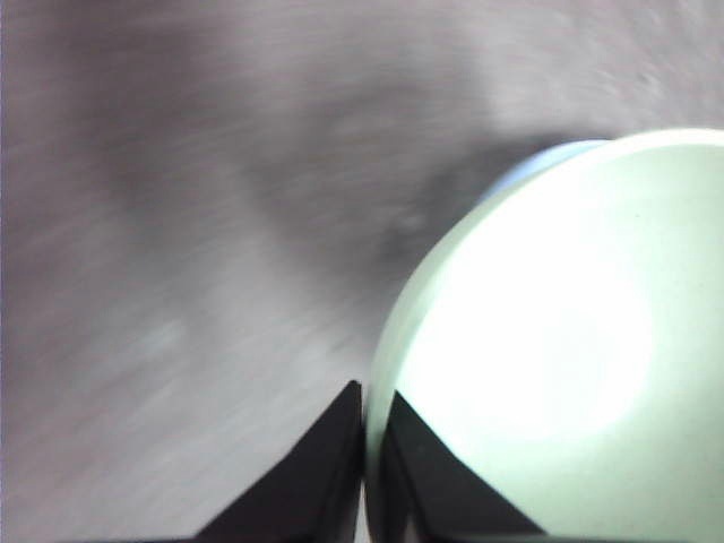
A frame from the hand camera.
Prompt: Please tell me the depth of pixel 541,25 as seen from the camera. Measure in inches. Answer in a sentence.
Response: Measured from the camera, pixel 541,25 is 11.6 inches away.

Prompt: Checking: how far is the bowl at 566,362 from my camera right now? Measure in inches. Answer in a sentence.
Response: The photo places the bowl at 566,362 at a depth of 7.0 inches.

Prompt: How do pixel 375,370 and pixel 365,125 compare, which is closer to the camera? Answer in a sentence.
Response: Between pixel 375,370 and pixel 365,125, the one more in the foreground is pixel 375,370.

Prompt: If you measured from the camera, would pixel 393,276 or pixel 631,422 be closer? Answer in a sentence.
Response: Weighing pixel 393,276 against pixel 631,422 for camera distance, the nearer is pixel 631,422.

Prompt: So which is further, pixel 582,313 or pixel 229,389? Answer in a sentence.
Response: Comparing how far pixel 582,313 and pixel 229,389 are from the camera, the farther is pixel 229,389.

